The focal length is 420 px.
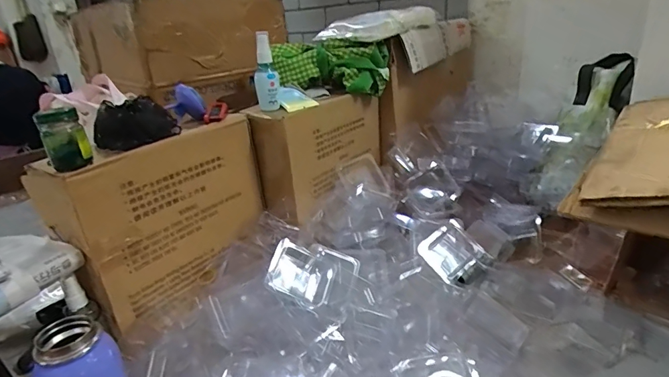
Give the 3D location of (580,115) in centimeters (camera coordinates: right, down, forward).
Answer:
(48.7, -14.5, 82.8)

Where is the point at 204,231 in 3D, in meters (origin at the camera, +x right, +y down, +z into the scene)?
(-0.200, 0.065, 0.643)

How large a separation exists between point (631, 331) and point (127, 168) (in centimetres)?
68.1

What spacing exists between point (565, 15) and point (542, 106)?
0.696ft

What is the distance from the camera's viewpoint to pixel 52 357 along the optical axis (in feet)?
1.296

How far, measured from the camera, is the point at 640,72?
0.764 meters

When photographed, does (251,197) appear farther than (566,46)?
No

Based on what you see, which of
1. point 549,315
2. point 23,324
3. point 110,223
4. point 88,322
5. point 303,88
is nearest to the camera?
point 88,322

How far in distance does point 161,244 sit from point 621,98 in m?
0.855

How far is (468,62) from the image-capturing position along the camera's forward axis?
1025 millimetres

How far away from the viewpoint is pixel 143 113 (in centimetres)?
57.9

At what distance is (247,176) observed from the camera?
0.687 meters

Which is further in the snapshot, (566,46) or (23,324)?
(566,46)

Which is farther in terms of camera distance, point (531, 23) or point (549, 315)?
point (531, 23)

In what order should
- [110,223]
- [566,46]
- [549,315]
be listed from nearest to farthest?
1. [110,223]
2. [549,315]
3. [566,46]

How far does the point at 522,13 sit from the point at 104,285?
99.6cm

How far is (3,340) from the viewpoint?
0.640 metres

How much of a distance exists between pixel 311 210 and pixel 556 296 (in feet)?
1.310

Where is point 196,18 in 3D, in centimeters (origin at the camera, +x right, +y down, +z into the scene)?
(-27.1, -33.2, 81.9)

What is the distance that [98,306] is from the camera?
567 millimetres

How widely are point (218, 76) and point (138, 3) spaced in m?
0.189

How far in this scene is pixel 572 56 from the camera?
3.011 feet

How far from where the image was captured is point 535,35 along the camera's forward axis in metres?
0.961
